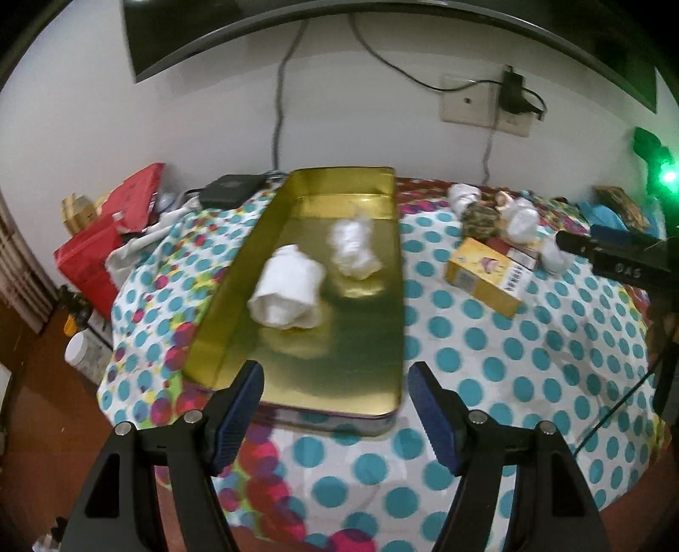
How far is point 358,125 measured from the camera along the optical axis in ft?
1.234

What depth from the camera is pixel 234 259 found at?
23.8 centimetres

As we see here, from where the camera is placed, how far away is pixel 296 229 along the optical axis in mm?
342

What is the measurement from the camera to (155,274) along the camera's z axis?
33.2 cm

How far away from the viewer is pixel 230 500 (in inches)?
5.41

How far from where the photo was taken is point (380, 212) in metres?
0.349

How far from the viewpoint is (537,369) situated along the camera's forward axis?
0.581ft

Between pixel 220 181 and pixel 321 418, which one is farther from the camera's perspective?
pixel 220 181

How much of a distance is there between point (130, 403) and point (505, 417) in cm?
34.9

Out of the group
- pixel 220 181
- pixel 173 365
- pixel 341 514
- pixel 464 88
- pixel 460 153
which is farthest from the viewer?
pixel 220 181

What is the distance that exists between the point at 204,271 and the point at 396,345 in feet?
0.837

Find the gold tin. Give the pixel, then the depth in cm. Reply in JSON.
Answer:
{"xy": [361, 339], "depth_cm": 22.2}

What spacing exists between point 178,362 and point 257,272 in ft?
0.435

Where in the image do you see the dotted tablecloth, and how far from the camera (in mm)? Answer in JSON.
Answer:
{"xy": [487, 339], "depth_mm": 208}

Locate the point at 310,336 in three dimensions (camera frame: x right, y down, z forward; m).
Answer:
(-0.022, 0.038, 0.230)

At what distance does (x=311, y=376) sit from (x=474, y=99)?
0.458 meters

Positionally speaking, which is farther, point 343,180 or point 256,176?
point 256,176

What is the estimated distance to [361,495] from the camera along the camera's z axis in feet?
0.457

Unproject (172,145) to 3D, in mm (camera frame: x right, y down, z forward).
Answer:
(-360, -328, 425)
